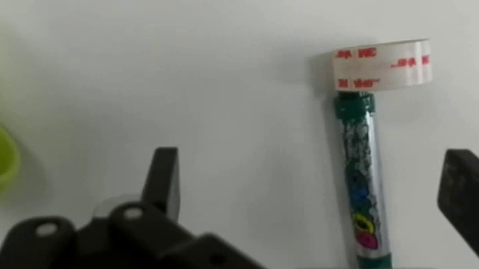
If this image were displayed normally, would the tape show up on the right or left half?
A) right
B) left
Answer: A
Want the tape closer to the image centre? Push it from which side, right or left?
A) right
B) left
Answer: A
